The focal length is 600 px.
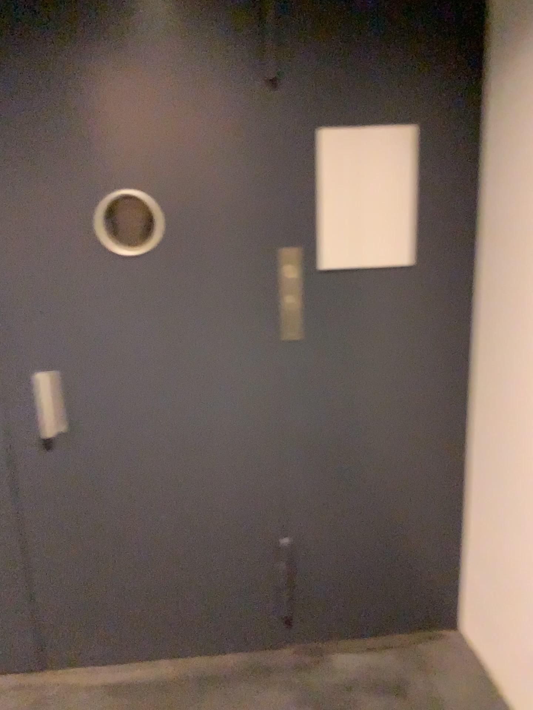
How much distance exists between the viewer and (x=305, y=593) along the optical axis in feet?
7.09

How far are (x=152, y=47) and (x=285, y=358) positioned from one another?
3.29 feet

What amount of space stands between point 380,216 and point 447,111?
37cm

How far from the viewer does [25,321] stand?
72.8 inches

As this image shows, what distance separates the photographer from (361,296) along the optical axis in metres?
1.97

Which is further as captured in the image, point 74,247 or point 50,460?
point 50,460

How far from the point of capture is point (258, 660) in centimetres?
217

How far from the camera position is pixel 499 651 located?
191 centimetres

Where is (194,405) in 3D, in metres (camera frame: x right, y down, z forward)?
(-0.23, 0.19, 1.96)

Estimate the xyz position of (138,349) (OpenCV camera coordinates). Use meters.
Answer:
(-0.40, 0.01, 1.90)

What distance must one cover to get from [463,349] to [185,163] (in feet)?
3.50

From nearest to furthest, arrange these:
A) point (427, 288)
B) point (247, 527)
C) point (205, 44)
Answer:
point (205, 44) → point (427, 288) → point (247, 527)

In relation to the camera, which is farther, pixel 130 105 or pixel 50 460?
pixel 50 460

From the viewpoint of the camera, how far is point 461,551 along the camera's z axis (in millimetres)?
2100

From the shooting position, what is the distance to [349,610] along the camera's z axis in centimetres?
218

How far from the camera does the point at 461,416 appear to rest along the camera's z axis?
2027 mm

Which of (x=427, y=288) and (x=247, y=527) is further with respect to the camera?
(x=247, y=527)

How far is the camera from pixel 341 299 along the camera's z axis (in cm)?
196

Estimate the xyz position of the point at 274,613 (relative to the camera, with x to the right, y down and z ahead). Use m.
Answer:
(0.03, 0.96, 2.16)

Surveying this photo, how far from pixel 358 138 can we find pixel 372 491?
3.88ft

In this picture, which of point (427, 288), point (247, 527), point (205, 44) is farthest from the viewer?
point (247, 527)

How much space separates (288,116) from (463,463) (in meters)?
1.25

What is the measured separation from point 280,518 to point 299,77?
1.44 m
